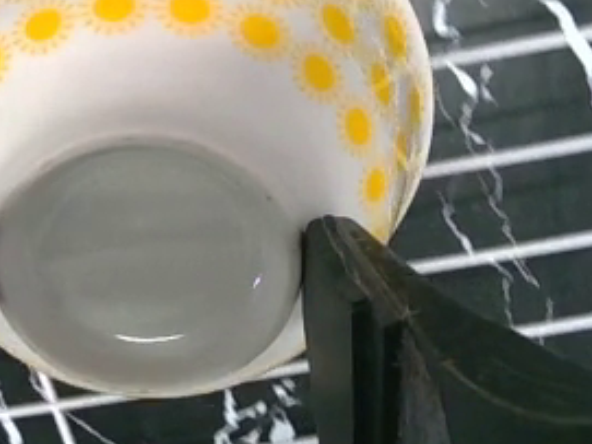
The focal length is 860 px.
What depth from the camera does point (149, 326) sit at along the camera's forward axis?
0.485 ft

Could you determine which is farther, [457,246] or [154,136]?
[457,246]

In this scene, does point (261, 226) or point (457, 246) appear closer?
point (261, 226)

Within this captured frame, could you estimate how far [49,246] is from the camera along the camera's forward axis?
0.139 metres

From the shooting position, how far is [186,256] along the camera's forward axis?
5.58 inches

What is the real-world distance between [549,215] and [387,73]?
130 mm

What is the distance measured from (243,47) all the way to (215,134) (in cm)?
1.6

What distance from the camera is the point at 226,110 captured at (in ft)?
0.442

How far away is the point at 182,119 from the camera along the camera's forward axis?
0.132 m

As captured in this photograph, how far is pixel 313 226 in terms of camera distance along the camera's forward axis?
0.457ft

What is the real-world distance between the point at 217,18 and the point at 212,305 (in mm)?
48

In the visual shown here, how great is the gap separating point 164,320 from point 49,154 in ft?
0.116

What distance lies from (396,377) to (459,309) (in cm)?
1.6

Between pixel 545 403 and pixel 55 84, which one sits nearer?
pixel 545 403

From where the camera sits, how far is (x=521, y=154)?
0.850 ft

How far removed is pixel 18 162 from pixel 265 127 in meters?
0.040

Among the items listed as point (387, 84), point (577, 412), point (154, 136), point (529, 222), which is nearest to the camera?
point (577, 412)

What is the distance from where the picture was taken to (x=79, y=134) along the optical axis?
0.430 ft

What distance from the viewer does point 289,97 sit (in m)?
0.141

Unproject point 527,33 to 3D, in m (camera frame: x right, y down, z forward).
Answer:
(0.063, -0.052, 0.240)

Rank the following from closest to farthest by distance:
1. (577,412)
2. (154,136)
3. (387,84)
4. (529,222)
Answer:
(577,412) < (154,136) < (387,84) < (529,222)

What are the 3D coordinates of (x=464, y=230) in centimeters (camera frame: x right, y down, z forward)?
(5.0, 0.2, 27.1)

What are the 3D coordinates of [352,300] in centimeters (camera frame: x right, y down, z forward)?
(0.7, 0.9, 10.8)
